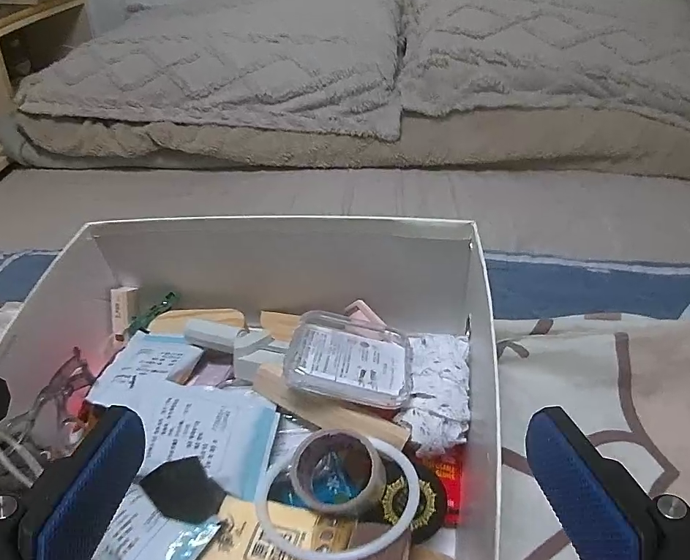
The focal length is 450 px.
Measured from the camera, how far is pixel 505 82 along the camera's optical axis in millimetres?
579

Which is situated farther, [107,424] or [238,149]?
[238,149]

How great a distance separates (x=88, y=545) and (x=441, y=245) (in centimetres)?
26.2

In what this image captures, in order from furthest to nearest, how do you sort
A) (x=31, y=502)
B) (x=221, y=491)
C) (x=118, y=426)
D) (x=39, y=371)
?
(x=39, y=371)
(x=221, y=491)
(x=118, y=426)
(x=31, y=502)

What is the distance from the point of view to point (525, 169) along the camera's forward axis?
60.3 centimetres

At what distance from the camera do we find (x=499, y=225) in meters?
0.504

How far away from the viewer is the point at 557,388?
0.302 metres

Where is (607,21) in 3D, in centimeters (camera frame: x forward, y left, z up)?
(56.4, -43.7, 42.7)

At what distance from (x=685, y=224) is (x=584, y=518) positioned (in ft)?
1.895

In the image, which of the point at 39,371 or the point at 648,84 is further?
the point at 648,84

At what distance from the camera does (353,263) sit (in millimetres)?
315

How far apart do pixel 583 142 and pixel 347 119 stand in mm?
348

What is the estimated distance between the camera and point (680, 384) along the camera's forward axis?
11.02 inches

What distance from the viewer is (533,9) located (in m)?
0.579

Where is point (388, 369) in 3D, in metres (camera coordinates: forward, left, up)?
(0.254, -0.025, -0.051)

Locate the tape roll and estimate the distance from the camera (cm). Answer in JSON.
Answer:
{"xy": [334, 469], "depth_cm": 22.1}

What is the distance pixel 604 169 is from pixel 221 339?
588 mm

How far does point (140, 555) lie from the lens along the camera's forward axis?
172mm

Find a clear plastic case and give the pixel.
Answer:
(353, 363)
